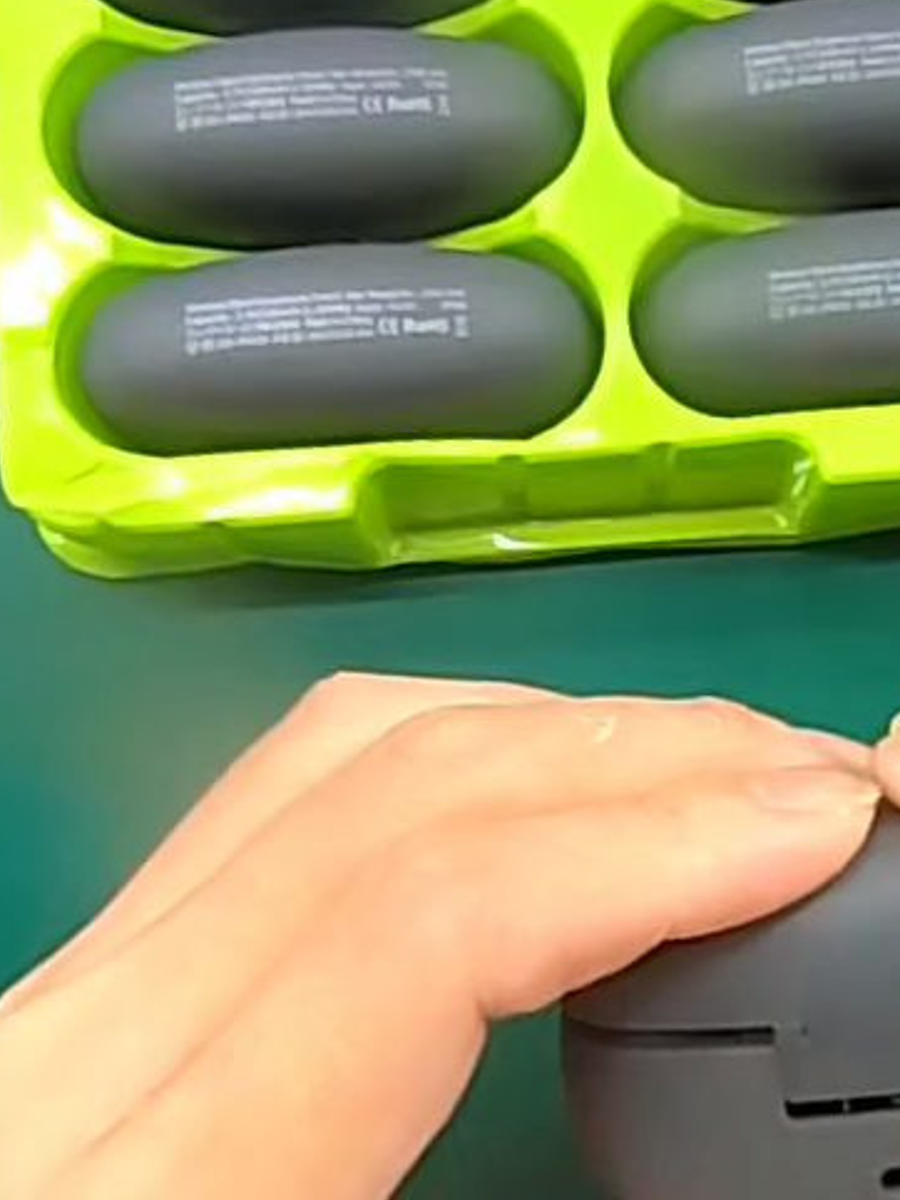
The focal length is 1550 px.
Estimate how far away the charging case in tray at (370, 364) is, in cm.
20.9
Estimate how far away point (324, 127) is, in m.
0.198
